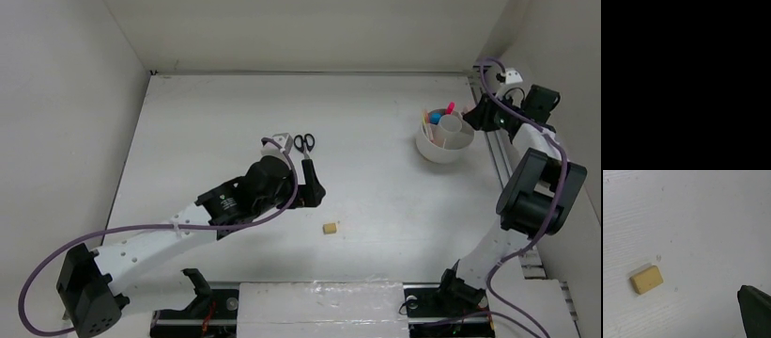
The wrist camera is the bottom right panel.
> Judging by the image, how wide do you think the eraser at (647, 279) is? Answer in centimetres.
Approximately 2.4 cm.
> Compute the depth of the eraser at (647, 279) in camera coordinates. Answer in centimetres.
Approximately 31.5 cm.
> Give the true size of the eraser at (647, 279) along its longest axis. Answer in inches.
Approximately 1.4 in.
